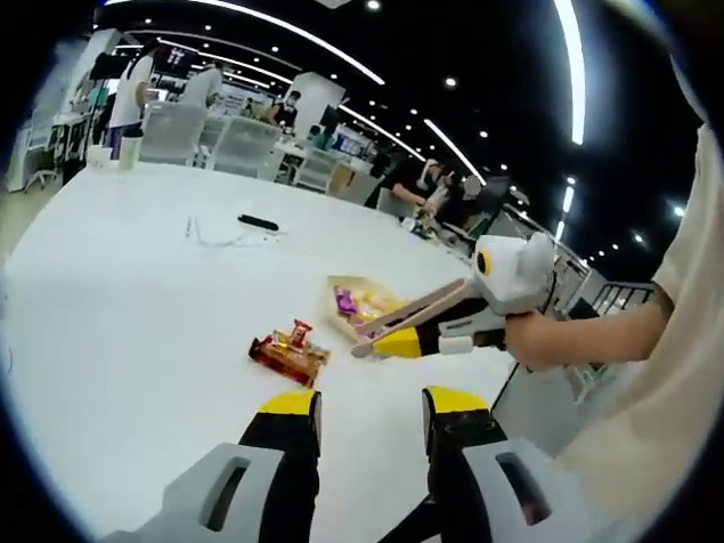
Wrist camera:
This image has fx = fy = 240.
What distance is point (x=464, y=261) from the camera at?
About 1.583 meters
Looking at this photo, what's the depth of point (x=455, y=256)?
About 1.565 meters
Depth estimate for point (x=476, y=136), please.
About 3.889 meters
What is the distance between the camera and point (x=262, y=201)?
About 0.770 meters
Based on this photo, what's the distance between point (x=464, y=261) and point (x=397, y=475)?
About 1.556 meters
